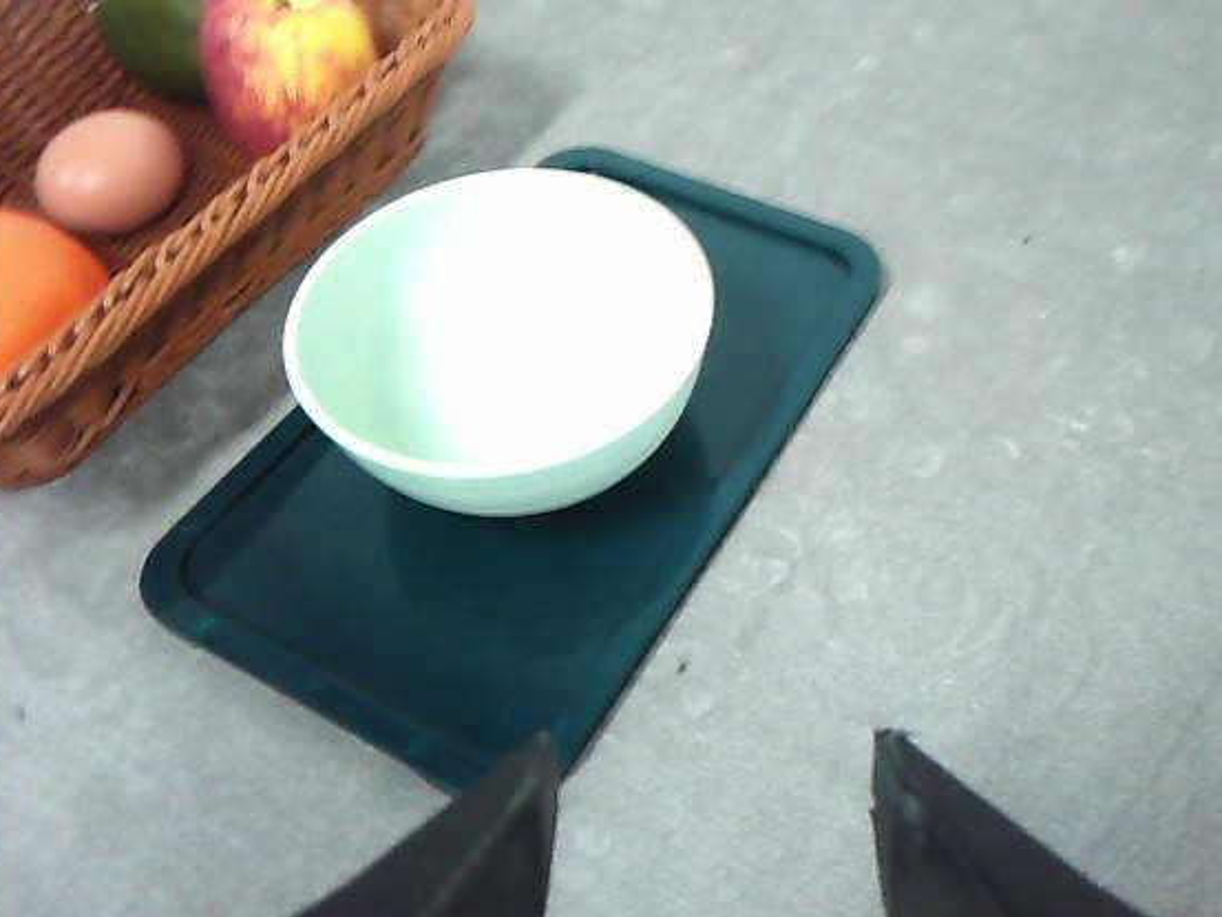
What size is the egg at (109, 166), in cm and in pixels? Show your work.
True size: about 4.8 cm
Edge pixels: (109, 111), (109, 233)
Size in the image = 233 - 111 = 122 px
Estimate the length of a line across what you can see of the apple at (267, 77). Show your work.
True size: about 5.9 cm
Edge pixels: (204, 77), (361, 77)
Size in the image = 361 - 204 = 157 px
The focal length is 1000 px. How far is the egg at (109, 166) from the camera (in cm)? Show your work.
Depth = focal length * true size / size in the image = 1000 * 4.8 / 122 = 39.3 cm
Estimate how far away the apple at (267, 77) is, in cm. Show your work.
Depth = focal length * true size / size in the image = 1000 * 5.9 / 157 = 37.6 cm
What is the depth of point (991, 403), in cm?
37.2
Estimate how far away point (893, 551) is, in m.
0.337
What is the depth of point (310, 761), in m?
0.300
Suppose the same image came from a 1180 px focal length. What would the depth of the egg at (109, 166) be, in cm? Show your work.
Depth = focal length * true size / size in the image = 1180 * 4.8 / 122 = 46.4 cm
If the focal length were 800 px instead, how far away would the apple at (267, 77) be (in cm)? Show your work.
Depth = focal length * true size / size in the image = 800 * 5.9 / 157 = 30.1 cm
